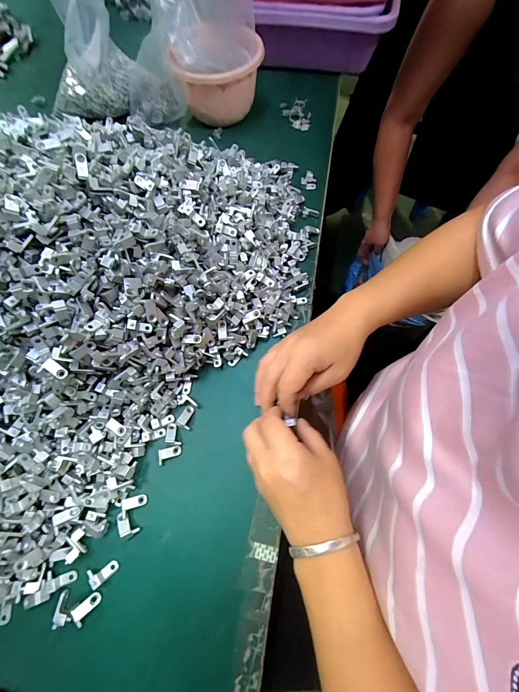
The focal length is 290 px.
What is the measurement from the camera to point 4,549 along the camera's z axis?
0.834 feet

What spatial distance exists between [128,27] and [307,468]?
3.185 ft

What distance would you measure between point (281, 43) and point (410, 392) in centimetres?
59.8

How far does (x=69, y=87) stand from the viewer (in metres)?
0.487

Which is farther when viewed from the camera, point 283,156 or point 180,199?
point 283,156

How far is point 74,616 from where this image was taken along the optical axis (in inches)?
10.01

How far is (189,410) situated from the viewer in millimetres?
325

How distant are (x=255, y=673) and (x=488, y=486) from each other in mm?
250

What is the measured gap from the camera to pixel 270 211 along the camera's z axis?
1.280 feet

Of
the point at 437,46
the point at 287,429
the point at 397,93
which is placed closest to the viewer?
the point at 287,429

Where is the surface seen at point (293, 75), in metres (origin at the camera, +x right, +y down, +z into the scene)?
(0.061, -0.481, 0.515)

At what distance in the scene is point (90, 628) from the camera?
10.21 inches

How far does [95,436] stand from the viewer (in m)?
0.289

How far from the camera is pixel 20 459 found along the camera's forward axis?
278 millimetres

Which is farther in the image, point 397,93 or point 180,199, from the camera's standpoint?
point 397,93

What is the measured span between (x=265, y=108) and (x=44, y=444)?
0.593 metres

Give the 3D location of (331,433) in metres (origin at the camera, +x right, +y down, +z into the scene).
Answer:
(0.113, 0.137, 0.454)

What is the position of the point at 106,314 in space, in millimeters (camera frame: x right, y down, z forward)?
(-146, -30, 276)

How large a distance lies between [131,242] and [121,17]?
739mm

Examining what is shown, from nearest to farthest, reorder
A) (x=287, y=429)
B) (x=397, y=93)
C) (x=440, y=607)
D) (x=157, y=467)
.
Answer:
(x=440, y=607) → (x=287, y=429) → (x=157, y=467) → (x=397, y=93)

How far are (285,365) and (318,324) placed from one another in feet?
0.182

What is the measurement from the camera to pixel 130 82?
49.3cm

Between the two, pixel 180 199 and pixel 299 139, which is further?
pixel 299 139
